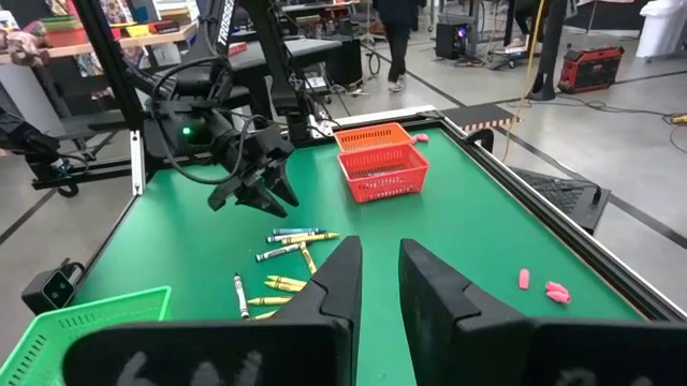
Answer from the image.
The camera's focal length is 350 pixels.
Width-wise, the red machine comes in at 0.49 m.
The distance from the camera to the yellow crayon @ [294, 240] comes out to 0.56 m.
